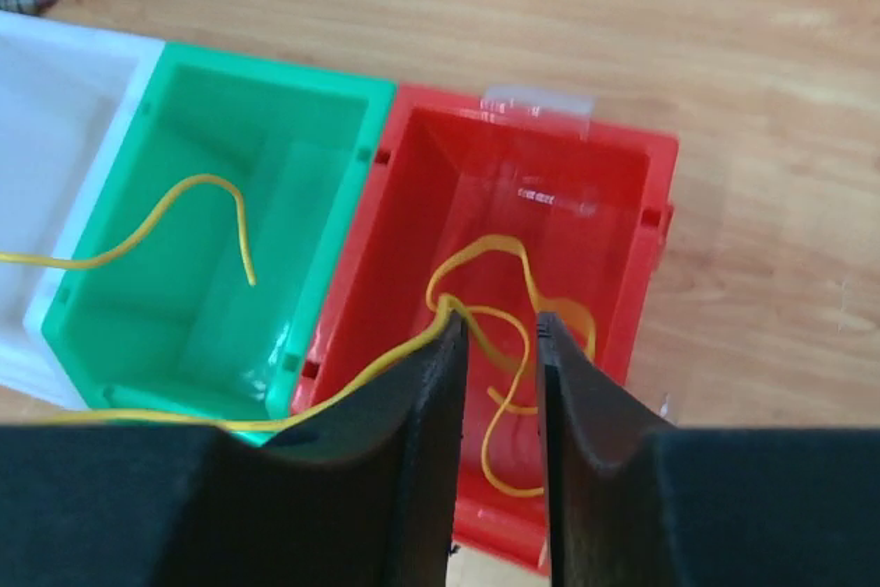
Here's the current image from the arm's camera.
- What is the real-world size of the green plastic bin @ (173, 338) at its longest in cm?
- 16.7 cm
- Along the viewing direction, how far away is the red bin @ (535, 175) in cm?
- 29.2 cm
